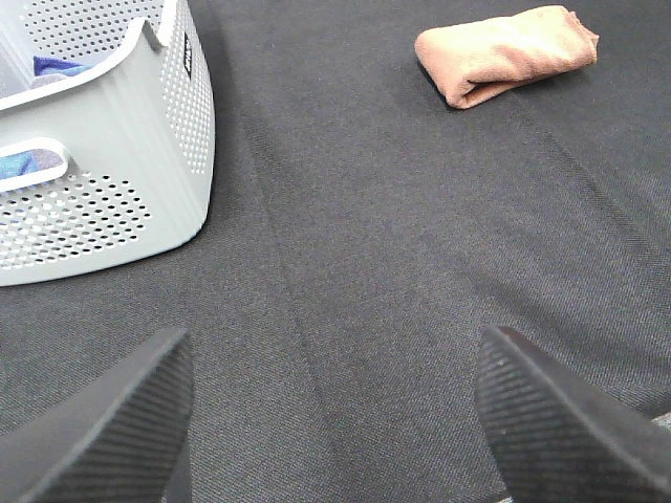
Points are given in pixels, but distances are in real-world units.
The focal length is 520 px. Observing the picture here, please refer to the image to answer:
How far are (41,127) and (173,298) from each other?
0.541 ft

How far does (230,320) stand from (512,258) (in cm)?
22.7

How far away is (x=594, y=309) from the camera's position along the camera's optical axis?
37.5cm

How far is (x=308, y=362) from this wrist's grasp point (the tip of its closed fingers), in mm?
263

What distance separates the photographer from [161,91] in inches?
14.93

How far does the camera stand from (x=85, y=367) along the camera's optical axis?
39.7 centimetres

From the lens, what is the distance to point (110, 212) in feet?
1.299

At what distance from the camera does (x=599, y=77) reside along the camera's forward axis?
0.540m

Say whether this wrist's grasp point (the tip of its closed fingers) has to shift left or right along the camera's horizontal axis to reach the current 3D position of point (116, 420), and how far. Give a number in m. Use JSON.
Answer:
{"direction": "left", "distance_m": 0.034}

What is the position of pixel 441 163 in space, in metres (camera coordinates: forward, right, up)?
(0.488, 0.102, 0.061)

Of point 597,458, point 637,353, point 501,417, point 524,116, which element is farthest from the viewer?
point 524,116

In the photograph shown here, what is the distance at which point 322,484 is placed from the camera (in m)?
0.322

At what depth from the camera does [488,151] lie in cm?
49.0

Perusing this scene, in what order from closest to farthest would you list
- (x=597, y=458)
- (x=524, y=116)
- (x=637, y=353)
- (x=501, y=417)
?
(x=597, y=458) < (x=501, y=417) < (x=637, y=353) < (x=524, y=116)

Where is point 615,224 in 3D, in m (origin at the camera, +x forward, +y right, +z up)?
(0.420, 0.227, 0.003)

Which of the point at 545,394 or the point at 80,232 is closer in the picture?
the point at 545,394

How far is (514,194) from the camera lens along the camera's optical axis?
45.2 centimetres

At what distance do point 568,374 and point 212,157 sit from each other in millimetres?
441

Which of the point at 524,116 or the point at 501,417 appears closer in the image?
the point at 501,417

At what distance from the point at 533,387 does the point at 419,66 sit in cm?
54.8

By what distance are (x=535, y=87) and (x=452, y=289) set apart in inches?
10.56

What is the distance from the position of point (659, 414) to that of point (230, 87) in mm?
515

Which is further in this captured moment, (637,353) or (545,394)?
(637,353)

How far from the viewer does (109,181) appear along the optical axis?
1.223 feet

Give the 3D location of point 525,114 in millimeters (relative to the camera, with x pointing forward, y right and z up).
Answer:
(517, 191, 113)

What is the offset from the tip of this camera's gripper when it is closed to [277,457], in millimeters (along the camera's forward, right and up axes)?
(215, -36, -116)

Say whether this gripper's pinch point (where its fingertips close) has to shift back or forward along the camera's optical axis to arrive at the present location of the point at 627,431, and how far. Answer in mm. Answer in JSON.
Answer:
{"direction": "back", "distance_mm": 44}
